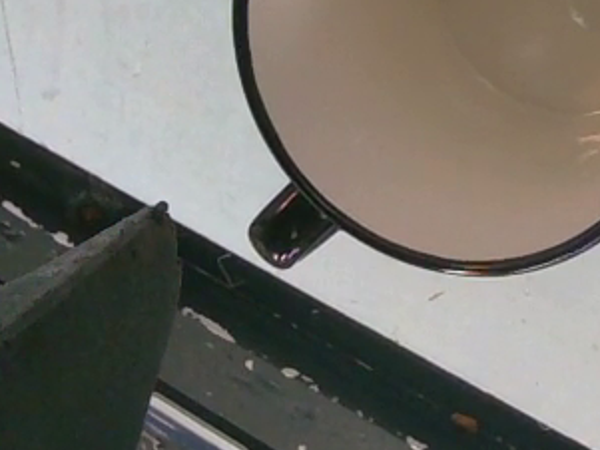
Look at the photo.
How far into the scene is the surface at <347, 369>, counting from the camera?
33.2 centimeters.
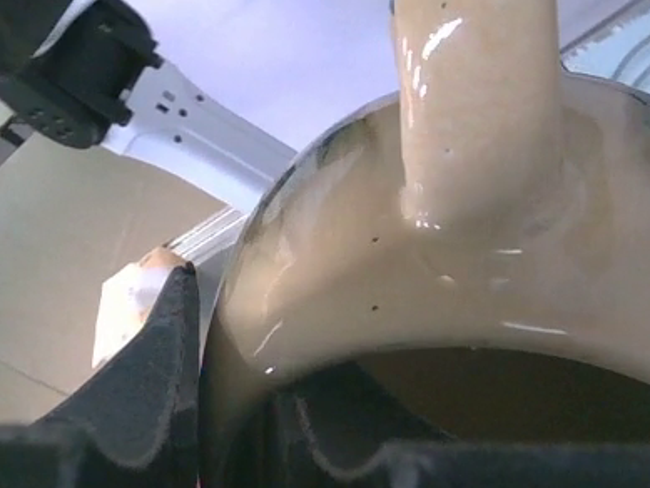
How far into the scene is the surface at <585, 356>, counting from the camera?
7.8 centimeters.
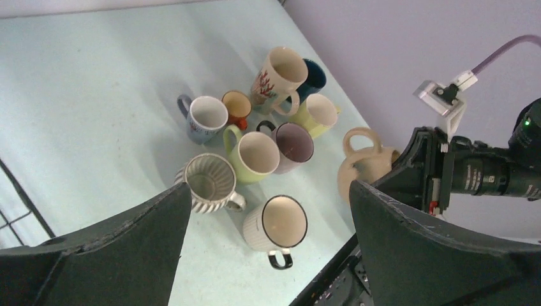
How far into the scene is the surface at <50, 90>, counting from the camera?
46.4 centimeters.
